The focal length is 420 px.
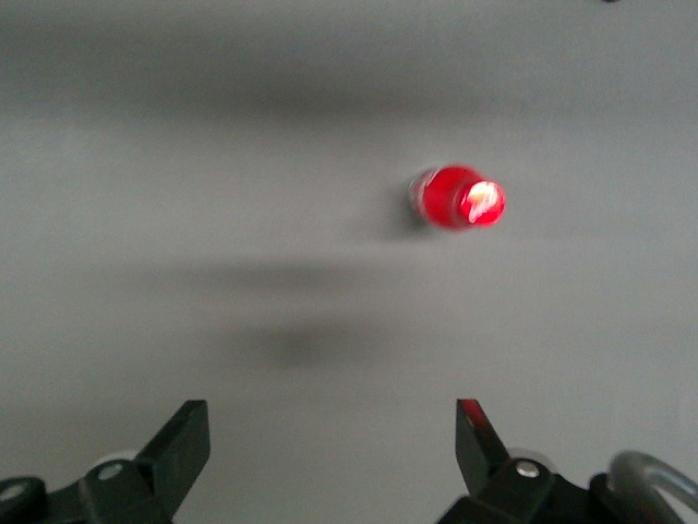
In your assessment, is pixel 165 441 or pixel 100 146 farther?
pixel 100 146

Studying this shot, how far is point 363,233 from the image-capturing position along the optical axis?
1.405ft

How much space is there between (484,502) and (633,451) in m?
0.515

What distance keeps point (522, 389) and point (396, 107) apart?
12.90 inches

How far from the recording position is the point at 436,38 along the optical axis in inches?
15.58

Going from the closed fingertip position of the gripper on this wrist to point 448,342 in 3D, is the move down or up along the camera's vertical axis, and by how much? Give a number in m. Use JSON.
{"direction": "down", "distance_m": 0.032}

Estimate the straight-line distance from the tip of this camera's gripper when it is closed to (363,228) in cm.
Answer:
28.7

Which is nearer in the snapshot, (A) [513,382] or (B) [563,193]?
(B) [563,193]

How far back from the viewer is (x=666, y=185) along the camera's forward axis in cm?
42.2

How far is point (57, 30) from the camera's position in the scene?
1.292 feet

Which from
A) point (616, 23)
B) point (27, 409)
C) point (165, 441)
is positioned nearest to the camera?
point (165, 441)

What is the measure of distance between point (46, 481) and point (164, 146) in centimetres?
40.3

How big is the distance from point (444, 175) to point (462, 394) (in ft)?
0.870

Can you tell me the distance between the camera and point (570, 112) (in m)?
0.408

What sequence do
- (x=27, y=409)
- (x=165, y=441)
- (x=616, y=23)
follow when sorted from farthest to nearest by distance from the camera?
(x=27, y=409) > (x=616, y=23) > (x=165, y=441)

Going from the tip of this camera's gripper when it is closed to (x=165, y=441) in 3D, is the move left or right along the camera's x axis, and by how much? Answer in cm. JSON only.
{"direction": "left", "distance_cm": 4.2}

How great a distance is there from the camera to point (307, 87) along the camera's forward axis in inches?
15.88

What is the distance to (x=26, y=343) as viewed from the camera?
447mm

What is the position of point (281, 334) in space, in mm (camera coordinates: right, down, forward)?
(-76, 76, 447)

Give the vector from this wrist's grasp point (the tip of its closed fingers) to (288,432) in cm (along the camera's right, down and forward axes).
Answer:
(-6.3, 13.6, 31.1)

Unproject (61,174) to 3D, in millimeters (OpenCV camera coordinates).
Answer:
(-293, -89, 417)

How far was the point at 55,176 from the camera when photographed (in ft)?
1.369

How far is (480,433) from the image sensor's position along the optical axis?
0.111 metres

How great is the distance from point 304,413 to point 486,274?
24.7 centimetres

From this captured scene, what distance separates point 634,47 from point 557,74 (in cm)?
7.5

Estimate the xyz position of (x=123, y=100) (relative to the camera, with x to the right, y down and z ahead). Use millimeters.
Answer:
(-224, -157, 405)

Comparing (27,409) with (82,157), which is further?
(27,409)
